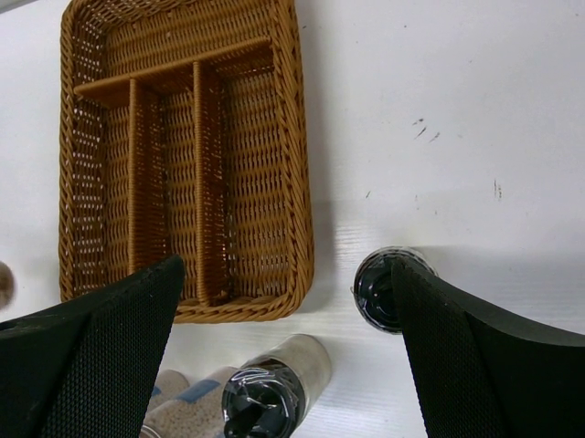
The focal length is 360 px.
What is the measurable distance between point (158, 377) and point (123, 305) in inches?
13.99

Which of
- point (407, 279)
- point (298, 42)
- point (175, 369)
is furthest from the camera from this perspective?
point (175, 369)

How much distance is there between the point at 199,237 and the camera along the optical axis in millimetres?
346

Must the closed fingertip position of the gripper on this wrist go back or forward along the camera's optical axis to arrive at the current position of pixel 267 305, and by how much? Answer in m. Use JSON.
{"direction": "forward", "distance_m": 0.171}

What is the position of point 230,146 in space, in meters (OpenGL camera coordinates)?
(-0.079, 0.079, -0.407)

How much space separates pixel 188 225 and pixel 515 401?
1.292ft

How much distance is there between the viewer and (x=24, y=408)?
0.067m

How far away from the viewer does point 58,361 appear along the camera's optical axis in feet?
0.241

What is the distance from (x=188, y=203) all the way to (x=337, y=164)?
17.9 cm

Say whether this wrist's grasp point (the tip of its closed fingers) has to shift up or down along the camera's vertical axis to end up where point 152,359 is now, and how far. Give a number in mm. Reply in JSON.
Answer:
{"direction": "down", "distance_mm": 29}

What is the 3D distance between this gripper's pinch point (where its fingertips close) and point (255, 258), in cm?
24.0

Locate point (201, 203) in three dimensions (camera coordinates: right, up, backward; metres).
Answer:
(-0.097, 0.012, -0.352)

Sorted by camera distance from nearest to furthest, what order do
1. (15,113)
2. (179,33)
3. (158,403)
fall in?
(158,403) < (179,33) < (15,113)

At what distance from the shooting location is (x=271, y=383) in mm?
263

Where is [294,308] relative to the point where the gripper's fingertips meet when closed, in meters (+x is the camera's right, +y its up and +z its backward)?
(0.001, -0.062, -0.164)

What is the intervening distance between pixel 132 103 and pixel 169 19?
0.138 m

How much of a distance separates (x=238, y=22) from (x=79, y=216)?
0.973 ft

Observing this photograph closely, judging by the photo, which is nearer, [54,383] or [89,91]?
[54,383]

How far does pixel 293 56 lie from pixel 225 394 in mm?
325

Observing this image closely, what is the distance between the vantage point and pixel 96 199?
446 millimetres

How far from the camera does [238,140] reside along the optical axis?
15.93 inches

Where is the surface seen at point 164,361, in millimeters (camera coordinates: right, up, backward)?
(-160, -172, -420)

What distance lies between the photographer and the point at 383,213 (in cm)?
35.5

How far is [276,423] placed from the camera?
25.7cm

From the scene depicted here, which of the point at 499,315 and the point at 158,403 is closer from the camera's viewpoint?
the point at 499,315

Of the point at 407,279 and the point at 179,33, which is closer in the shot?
the point at 407,279

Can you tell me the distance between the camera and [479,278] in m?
0.323
